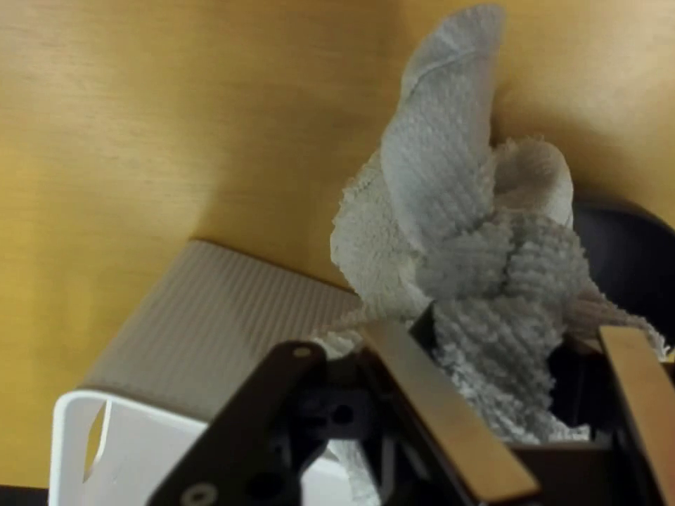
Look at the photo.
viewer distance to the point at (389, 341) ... 4.6 in
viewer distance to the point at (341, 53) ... 12.5 in
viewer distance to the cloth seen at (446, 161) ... 5.7 in
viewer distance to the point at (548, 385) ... 4.9 in
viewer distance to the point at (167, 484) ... 3.3 in
